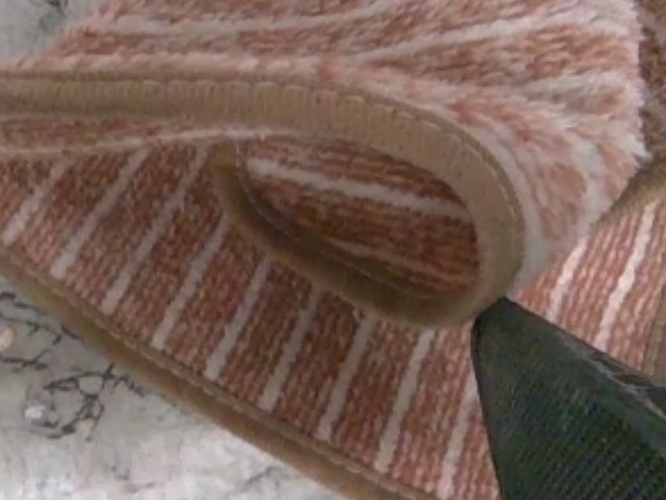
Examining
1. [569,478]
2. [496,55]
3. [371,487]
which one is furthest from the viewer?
[371,487]

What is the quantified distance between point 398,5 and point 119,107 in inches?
2.56

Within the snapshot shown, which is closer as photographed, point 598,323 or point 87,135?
point 87,135

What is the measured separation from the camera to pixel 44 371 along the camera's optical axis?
0.193 meters

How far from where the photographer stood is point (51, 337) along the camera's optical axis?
0.195 metres

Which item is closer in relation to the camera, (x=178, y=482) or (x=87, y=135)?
(x=87, y=135)

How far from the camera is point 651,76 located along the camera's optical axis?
0.656 ft

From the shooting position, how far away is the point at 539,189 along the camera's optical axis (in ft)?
0.423

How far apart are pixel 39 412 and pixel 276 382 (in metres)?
0.052

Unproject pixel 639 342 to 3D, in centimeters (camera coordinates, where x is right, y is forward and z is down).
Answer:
(6.8, 20.9, 2.0)

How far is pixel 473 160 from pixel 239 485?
0.107m

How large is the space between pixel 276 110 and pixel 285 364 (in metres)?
0.081

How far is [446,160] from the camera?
12.4cm

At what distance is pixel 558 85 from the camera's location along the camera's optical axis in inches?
6.07

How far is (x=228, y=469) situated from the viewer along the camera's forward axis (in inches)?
7.85

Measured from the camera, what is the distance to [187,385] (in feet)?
0.632

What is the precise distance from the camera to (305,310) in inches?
7.69

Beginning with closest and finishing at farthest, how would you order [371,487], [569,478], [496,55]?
[569,478], [496,55], [371,487]

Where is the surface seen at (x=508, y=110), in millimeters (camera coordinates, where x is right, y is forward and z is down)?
(25, 133, -20)

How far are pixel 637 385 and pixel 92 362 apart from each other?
125 mm

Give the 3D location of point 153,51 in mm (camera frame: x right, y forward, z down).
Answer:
(-35, 170, -39)

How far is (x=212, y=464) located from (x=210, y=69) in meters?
0.102

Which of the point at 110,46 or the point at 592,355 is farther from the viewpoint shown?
the point at 110,46
